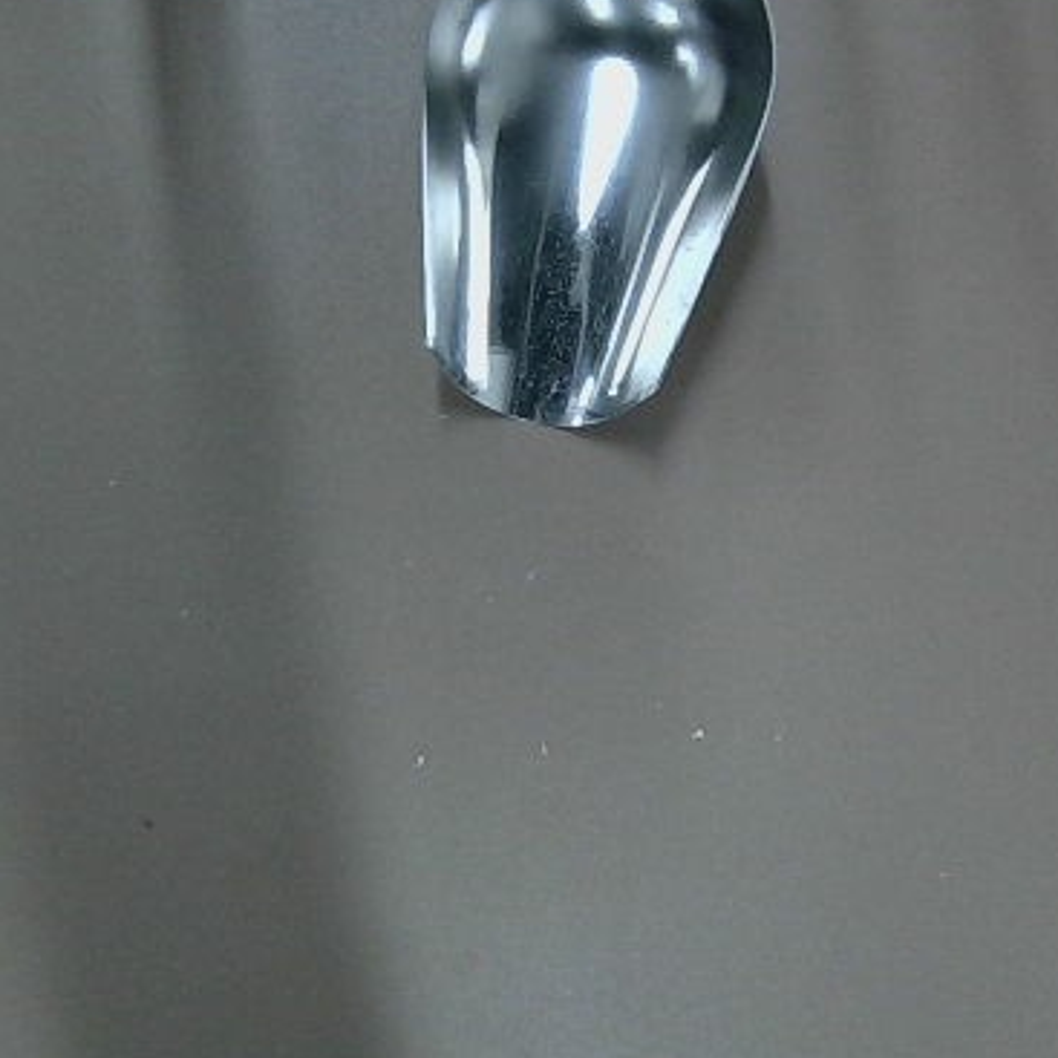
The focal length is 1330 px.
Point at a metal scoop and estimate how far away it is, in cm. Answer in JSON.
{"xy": [603, 33], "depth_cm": 37.1}
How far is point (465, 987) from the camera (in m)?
0.385
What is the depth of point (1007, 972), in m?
0.393
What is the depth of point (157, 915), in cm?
38.2
